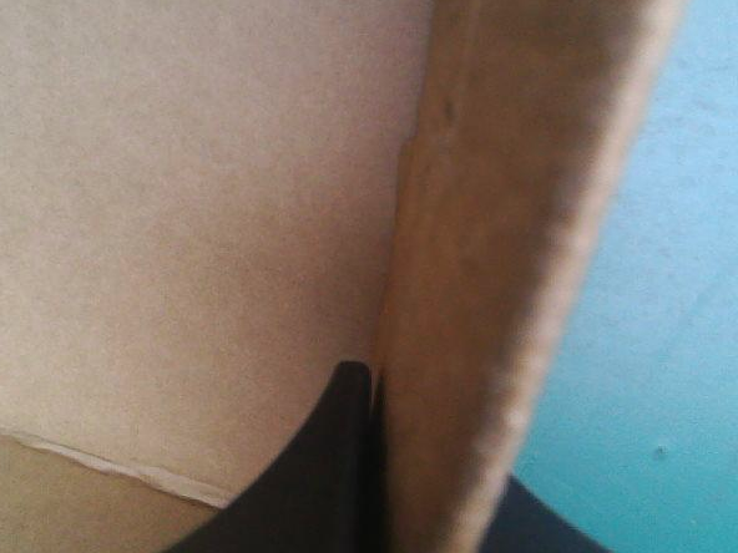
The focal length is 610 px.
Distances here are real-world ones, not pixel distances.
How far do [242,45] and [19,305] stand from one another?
0.101m

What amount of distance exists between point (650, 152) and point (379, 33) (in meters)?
0.077

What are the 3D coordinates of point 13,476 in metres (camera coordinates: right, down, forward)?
(-0.107, 0.060, 0.192)

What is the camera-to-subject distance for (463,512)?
7.3cm

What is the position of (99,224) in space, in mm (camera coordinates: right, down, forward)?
(-76, -15, 176)

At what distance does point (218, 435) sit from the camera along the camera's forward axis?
190 millimetres

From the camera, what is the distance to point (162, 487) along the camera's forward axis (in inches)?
7.70

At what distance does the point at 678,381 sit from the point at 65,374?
178 millimetres

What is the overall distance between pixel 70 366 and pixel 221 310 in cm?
5.0

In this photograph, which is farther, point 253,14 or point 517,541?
point 253,14

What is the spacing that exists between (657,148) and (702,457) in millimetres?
90

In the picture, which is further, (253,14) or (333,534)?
(253,14)

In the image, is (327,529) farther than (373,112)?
No

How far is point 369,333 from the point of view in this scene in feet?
0.579

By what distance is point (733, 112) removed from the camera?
0.513 feet

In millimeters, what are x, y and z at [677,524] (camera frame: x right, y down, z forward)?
(91, 73, 186)

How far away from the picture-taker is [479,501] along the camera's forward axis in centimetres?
7.6

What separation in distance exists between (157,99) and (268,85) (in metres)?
0.031

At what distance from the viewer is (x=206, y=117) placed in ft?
0.545

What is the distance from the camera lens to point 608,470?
0.601 ft

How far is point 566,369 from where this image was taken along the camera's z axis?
0.177 metres
